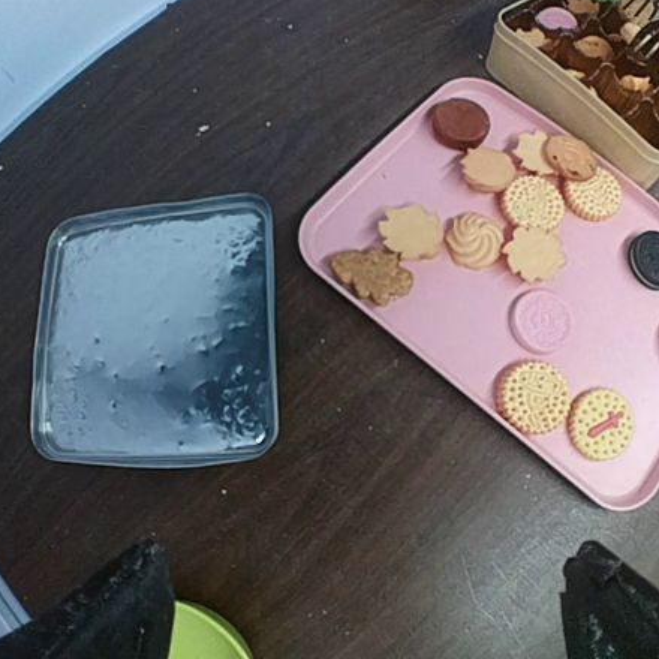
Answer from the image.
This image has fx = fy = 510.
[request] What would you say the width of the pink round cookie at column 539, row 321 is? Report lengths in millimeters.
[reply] My estimate is 42 mm.
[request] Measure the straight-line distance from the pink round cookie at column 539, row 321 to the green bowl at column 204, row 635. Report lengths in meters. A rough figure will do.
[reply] approx 0.30 m
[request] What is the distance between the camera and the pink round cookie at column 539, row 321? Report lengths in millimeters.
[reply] I'd estimate 325 mm.
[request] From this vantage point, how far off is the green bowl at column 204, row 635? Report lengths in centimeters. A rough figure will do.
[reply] I'd say 27 cm.
